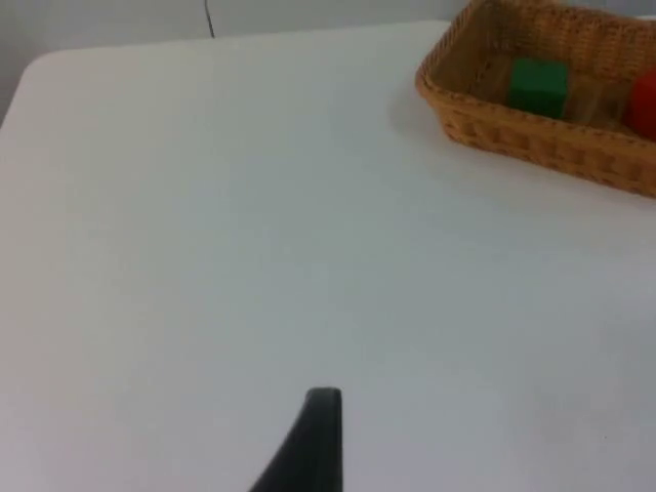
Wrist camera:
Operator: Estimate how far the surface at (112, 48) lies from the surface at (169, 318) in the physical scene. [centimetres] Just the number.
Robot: 40.5
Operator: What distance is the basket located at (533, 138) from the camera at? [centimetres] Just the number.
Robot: 54.6
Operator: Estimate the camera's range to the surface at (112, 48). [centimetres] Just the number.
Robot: 73.7
